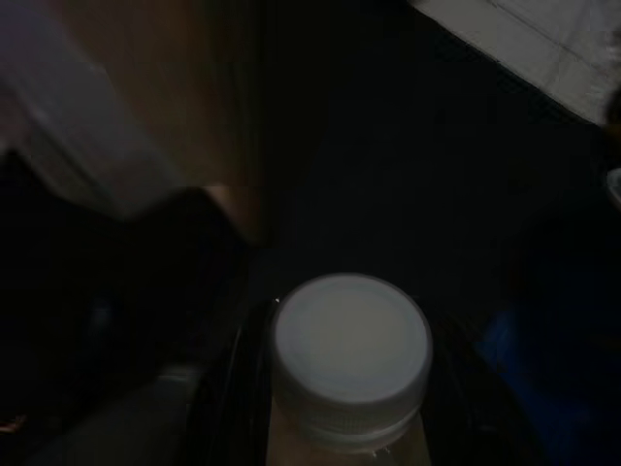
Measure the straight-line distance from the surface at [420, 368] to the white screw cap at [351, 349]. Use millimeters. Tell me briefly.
Roughly 13 millimeters.
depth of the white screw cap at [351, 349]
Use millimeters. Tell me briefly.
Close to 77 millimeters.
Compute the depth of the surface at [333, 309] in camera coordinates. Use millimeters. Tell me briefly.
84 millimeters or so.
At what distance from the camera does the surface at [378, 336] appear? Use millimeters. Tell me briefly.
It's about 79 millimeters away.
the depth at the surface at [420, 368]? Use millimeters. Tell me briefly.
Approximately 74 millimeters.
